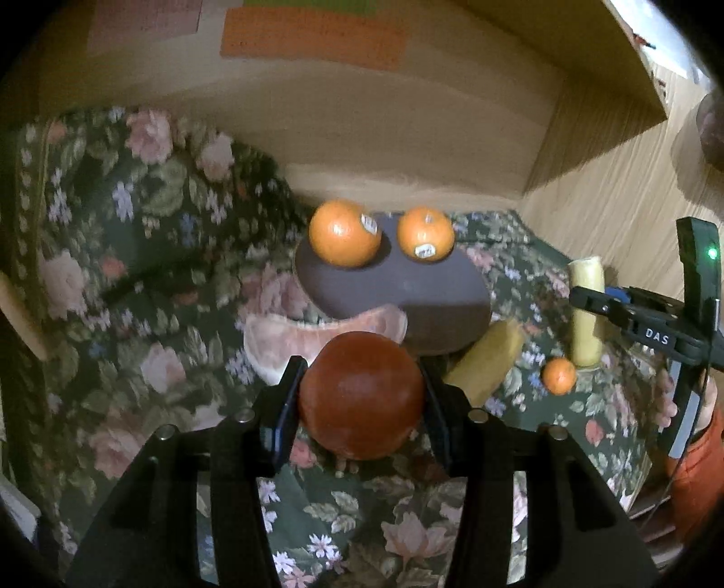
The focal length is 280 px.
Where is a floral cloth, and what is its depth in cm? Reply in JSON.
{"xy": [149, 229], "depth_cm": 16.4}
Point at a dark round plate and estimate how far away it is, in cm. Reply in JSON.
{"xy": [443, 296], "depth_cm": 26.4}
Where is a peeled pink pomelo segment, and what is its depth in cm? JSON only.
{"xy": [272, 338], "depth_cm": 17.0}
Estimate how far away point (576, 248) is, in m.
0.361
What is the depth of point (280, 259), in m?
0.256
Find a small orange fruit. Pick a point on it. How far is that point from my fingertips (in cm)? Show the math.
Where the fingertips would meet: pixel (360, 364), depth: about 13.1 cm
Small orange fruit: pixel (345, 235), depth: about 23.0 cm
Ahead = object depth - fingertip depth = 23.0 - 13.1 = 9.9 cm
Right of the fingertips: about -1.3 cm
Down from the fingertips: about -8.2 cm
Straight-line distance = sqrt(ahead^2 + right^2 + down^2) = sqrt(9.9^2 + (-1.3)^2 + (-8.2)^2) = 12.9 cm
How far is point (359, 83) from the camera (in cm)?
25.6
